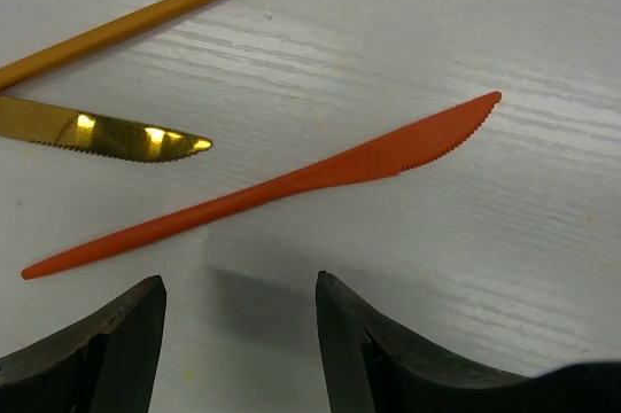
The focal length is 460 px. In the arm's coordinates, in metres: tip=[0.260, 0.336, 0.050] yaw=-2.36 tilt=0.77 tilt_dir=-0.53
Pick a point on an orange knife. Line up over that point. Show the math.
Orange knife: at (412, 146)
Going straight down, the gripper lands at: (253, 272)
Error right in the picture: about 0.054 m
Error up in the picture: about 0.045 m
Picture right, in the arm's axes = (cos(yaw), sin(yaw)) = (cos(-2.36), sin(-2.36)) = (-0.710, -0.704)
Picture up, in the arm's axes = (-sin(yaw), cos(yaw)) = (0.704, -0.710)
Move = error right * picture right + error up * picture up = 0.054 * (-0.710, -0.704) + 0.045 * (0.704, -0.710) = (-0.007, -0.070) m
New position = tip + move = (0.260, 0.336) + (-0.007, -0.070) = (0.253, 0.266) m
Length of the move = sqrt((-0.007)^2 + (-0.070)^2) = 0.070 m
Lined up before moving (within 0.02 m)? 0.070 >= 0.02, so no
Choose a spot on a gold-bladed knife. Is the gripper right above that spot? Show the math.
Gold-bladed knife: at (7, 117)
Going straight down, the gripper lands at: (253, 272)
Error right in the picture: about -0.094 m
Error up in the picture: about 0.059 m
Picture right, in the arm's axes = (cos(yaw), sin(yaw)) = (cos(-2.36), sin(-2.36)) = (-0.710, -0.704)
Picture up, in the arm's axes = (-sin(yaw), cos(yaw)) = (0.704, -0.710)
Move = error right * picture right + error up * picture up = -0.094 * (-0.710, -0.704) + 0.059 * (0.704, -0.710) = (0.108, 0.024) m
New position = tip + move = (0.260, 0.336) + (0.108, 0.024) = (0.368, 0.360) m
Length of the move = sqrt(0.108^2 + 0.024^2) = 0.111 m
Lined up (within 0.02 m)? 0.111 >= 0.02, so no
